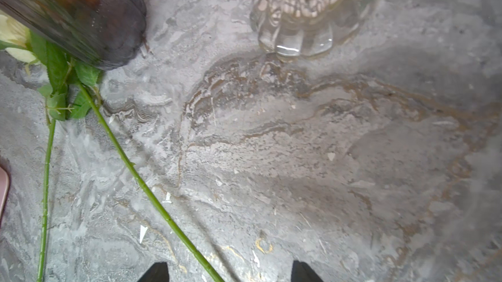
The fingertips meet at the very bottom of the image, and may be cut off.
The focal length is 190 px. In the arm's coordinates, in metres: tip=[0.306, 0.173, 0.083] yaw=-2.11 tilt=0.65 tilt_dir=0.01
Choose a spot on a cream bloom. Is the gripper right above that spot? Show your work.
Cream bloom: at (15, 36)
Spot straight below the gripper: (264, 233)
Gap right in the picture ≈ -0.302 m
Gap up in the picture ≈ 0.206 m
Picture right, in the arm's axes = (cos(yaw), sin(yaw)) = (cos(-2.11), sin(-2.11)) = (-0.513, -0.858)
Picture up, in the arm's axes = (-sin(yaw), cos(yaw)) = (0.858, -0.513)
Move = gap right · picture right + gap up · picture up = -0.302 · (-0.513, -0.858) + 0.206 · (0.858, -0.513) = (0.332, 0.153) m
Goal = tip + move = (0.306, 0.173) + (0.332, 0.153) = (0.638, 0.326) m
Distance to move = √(0.332² + 0.153²) = 0.366 m
Lined up (within 0.02 m)? 0.366 ≥ 0.02, so no
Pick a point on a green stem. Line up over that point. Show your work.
Green stem: at (53, 122)
Spot straight below the gripper: (264, 233)
Gap right in the picture ≈ -0.273 m
Gap up in the picture ≈ 0.110 m
Picture right, in the arm's axes = (cos(yaw), sin(yaw)) = (cos(-2.11), sin(-2.11)) = (-0.513, -0.858)
Picture up, in the arm's axes = (-sin(yaw), cos(yaw)) = (0.858, -0.513)
Move = gap right · picture right + gap up · picture up = -0.273 · (-0.513, -0.858) + 0.110 · (0.858, -0.513) = (0.234, 0.178) m
Goal = tip + move = (0.306, 0.173) + (0.234, 0.178) = (0.540, 0.351) m
Distance to move = √(0.234² + 0.178²) = 0.294 m
Lined up before the move (within 0.02 m)? 0.294 ≥ 0.02, so no
